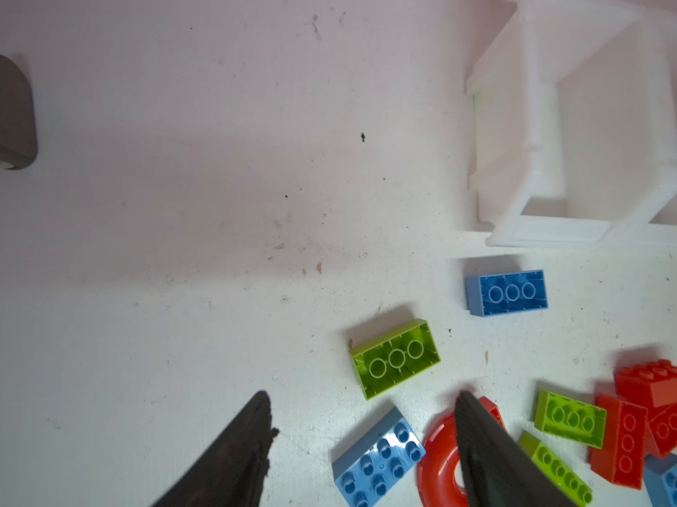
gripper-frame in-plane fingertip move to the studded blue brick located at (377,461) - 1 cm to the right; 13 cm down
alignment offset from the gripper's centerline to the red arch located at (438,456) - 6 cm to the right; 15 cm down
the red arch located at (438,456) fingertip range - 18 cm
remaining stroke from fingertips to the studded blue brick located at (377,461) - 6 cm
